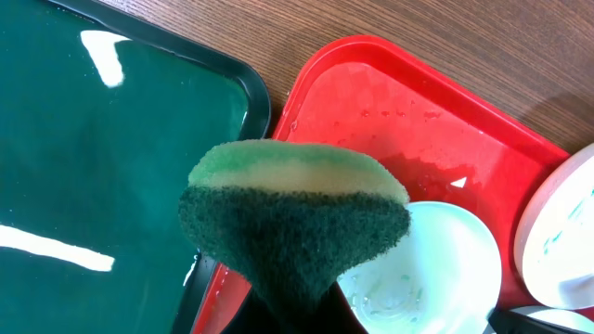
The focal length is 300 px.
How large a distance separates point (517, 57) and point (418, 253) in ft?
0.57

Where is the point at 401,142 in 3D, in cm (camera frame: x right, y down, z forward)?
(7.8, -1.9, 22.6)

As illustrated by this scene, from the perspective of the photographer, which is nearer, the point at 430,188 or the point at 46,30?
the point at 46,30

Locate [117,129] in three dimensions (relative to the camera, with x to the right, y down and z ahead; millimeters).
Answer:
(-107, -23, 177)

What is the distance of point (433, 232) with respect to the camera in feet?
0.75

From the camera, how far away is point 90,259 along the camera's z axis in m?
0.19

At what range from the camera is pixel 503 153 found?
0.828ft

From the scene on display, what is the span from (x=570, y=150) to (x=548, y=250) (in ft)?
0.31

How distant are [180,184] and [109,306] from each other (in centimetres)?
9.8

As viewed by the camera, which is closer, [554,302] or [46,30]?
[46,30]

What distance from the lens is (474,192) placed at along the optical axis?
0.836ft

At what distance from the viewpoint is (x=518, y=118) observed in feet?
0.82

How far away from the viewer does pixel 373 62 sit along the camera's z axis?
202 millimetres

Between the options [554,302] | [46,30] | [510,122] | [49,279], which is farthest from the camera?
[554,302]

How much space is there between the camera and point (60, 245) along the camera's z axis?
0.606 feet

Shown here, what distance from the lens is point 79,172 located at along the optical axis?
0.582ft

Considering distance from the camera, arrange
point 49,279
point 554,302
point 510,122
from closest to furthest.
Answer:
point 49,279 < point 510,122 < point 554,302

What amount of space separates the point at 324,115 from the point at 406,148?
0.07 metres

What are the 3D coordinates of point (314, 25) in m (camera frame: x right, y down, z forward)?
(0.011, -0.092, 0.193)

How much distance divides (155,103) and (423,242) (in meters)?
0.21

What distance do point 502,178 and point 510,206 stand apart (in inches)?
1.22

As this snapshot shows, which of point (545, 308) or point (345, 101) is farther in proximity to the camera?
point (545, 308)

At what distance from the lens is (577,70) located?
254 millimetres
